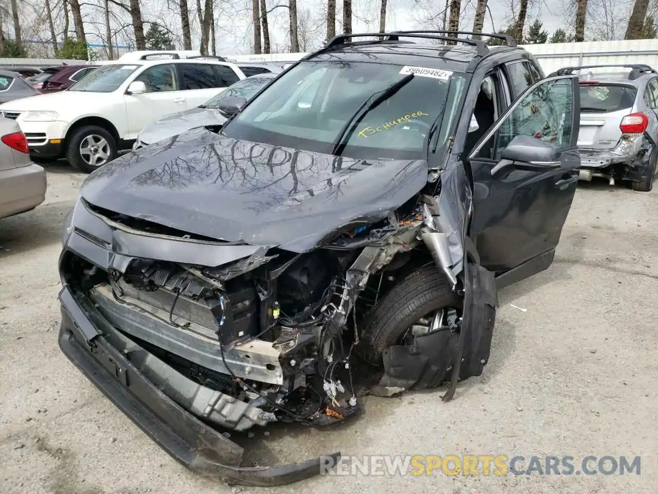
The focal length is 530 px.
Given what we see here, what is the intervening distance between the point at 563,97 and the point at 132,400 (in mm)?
3846

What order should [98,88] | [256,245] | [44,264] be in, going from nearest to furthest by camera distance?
1. [256,245]
2. [44,264]
3. [98,88]

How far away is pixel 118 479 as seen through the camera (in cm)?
245

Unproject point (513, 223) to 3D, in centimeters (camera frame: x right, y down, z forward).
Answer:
(130, -16, 375)

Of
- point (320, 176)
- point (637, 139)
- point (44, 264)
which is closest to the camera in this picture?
point (320, 176)

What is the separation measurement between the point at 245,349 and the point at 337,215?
0.72 meters

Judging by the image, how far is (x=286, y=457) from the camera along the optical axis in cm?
261

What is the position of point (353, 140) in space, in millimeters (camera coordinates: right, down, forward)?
(153, -667, 3340)

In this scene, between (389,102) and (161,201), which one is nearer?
(161,201)

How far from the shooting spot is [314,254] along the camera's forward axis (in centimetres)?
256

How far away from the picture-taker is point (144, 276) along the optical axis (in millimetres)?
2406

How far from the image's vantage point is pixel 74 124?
865 cm

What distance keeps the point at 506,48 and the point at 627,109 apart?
469cm

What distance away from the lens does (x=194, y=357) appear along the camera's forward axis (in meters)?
2.42

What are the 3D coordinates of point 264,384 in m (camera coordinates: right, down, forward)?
(-0.29, 0.62, 2.40)

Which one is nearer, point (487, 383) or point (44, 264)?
point (487, 383)

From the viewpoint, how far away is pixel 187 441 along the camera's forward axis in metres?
2.32

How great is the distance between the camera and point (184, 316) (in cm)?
248

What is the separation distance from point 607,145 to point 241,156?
6.70 meters

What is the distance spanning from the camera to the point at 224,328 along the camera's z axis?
7.51 feet

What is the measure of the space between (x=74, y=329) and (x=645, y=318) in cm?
406

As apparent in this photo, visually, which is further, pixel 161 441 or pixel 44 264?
pixel 44 264

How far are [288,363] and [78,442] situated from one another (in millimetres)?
1229
